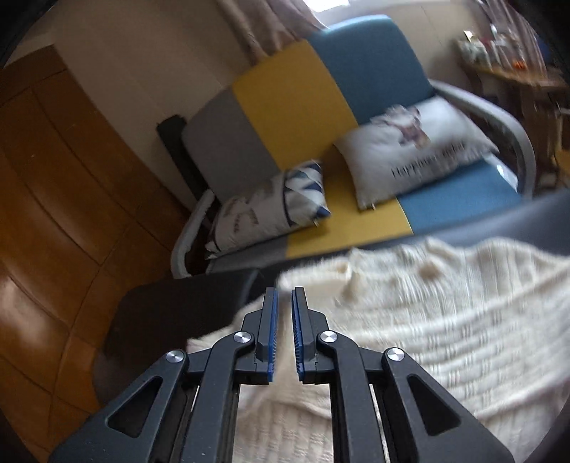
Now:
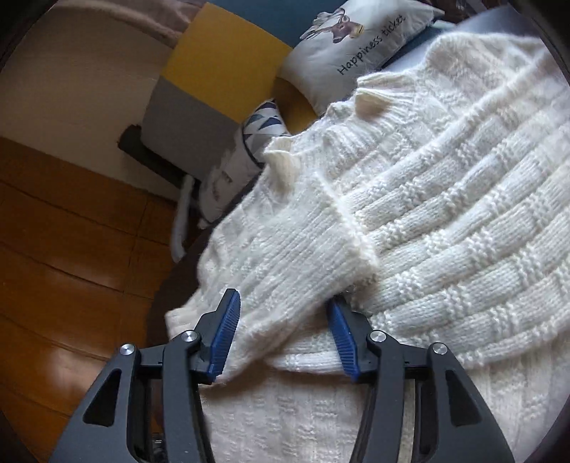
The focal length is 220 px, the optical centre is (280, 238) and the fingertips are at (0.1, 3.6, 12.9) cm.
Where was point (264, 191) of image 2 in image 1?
[333, 290]
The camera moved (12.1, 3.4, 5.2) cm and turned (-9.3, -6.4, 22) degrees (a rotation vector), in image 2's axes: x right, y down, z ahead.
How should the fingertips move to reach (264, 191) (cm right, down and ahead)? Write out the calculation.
Match in image 1: (333, 290)
Lens distortion: small
With the camera's turn undone = (333, 290) rotated by (9.3, 6.4, -22) degrees = (367, 227)
Disparity in x = 367 − 264 = 103 px
Pixels from centre = 367 − 280 = 87 px
Depth = (focal length × move right − pixels from centre × move ahead) / disparity = (220 × 12.1 − 87 × 5.2) / 103 = (2662 − 452.4) / 103 = 2209.6 / 103 = 21.5 cm
Right of the camera = (x − centre x) × depth / focal length = (264 − 280) × 21.5 / 220 = -1.6 cm
Down from the camera = (y − centre y) × depth / focal length = (191 − 238) × 21.5 / 220 = -4.6 cm
Offset = (right, down, depth) − fingertips = (-1.6, -4.6, 21.5) − (0.1, 3.6, 12.9) = (-1.7, -8.2, 8.6) cm
Would the fingertips close on that exact spot? no
